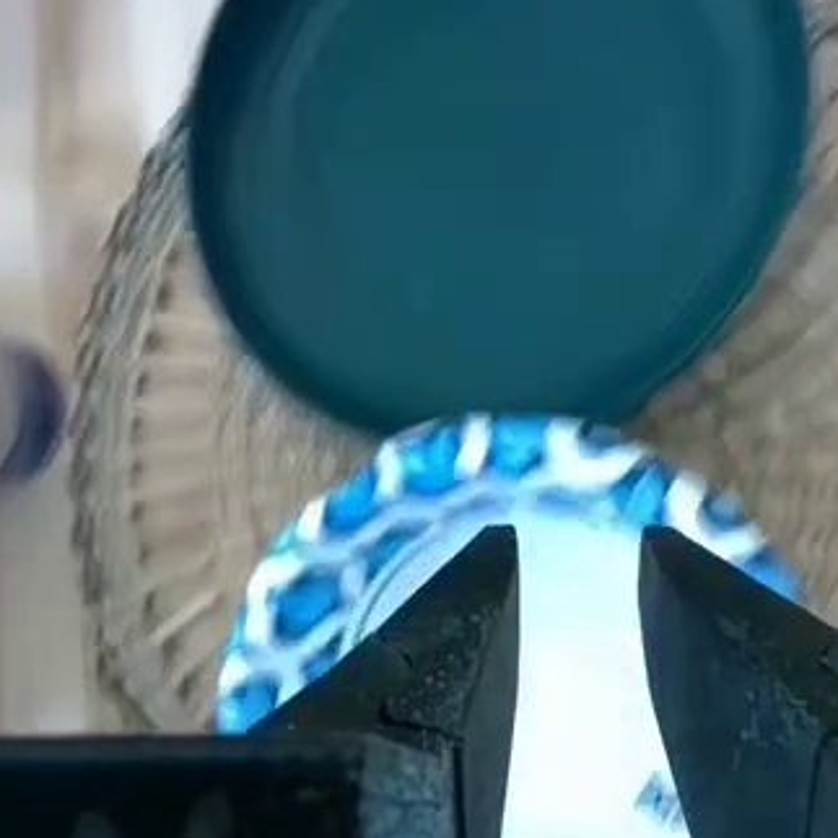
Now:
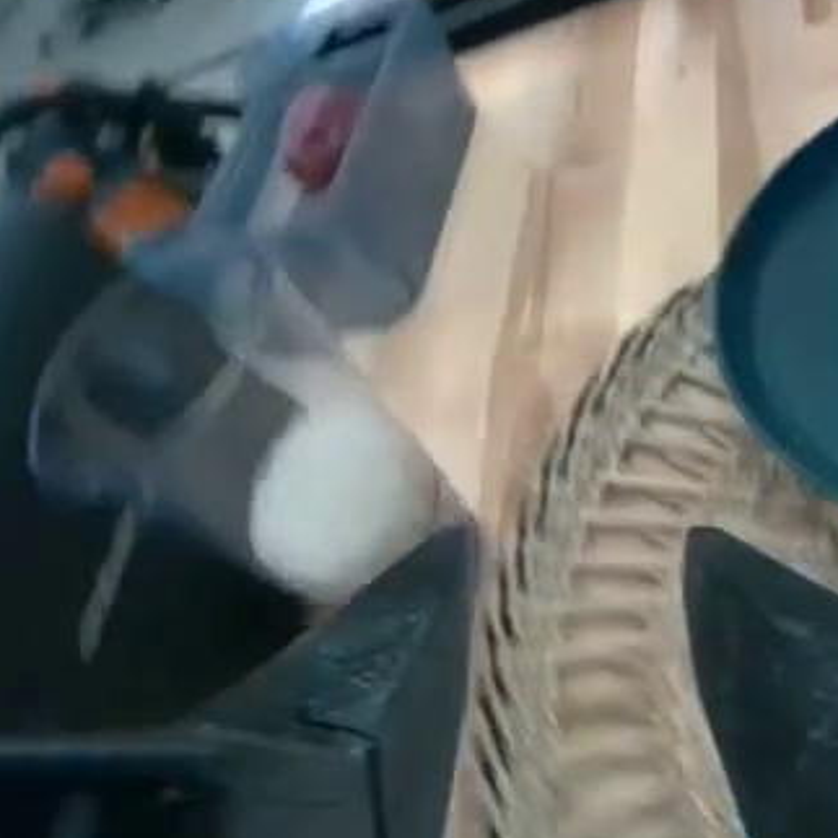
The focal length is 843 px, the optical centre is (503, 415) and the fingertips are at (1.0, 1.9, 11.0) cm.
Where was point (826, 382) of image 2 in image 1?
[303, 249]
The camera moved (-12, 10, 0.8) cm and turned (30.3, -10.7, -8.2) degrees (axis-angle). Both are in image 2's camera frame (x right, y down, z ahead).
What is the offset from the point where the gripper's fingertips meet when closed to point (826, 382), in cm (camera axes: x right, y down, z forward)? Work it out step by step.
Match in image 1: (303, 249)
Lens distortion: small
Corrected for the turn = (303, 249) rotated by (-30.3, 10.7, 8.2) degrees = (456, 690)
Disparity in x = 456 − 826 = -370 px
Pixels from centre = 456 − 503 = -47 px
Depth = (focal length × move right − pixels from centre × move ahead) / disparity = (843 × (-12) − (-47) × 0.8) / (-370) = (-10116 − (-37.6)) / (-370) = -10078.4 / (-370) = 27.2 cm
Right of the camera = (x − centre x) × depth / focal length = (826 − 503) × 27.2 / 843 = 10.4 cm
Down from the camera = (y − centre y) × depth / focal length = (382 − 415) × 27.2 / 843 = -1.1 cm
Offset = (right, down, depth) − fingertips = (10.4, -1.1, 27.2) − (1.0, 1.9, 11.0) = (9.4, -3.0, 16.2) cm
Would closing now pinch that exact spot? no
